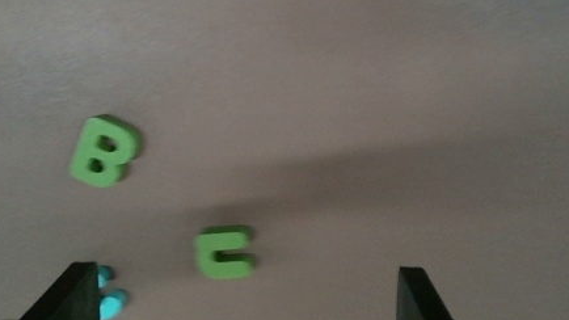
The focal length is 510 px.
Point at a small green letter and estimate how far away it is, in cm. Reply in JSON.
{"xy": [109, 142], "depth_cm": 24.6}
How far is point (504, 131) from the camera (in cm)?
24.2
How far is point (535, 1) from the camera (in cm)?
23.3
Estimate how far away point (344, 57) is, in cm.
23.9
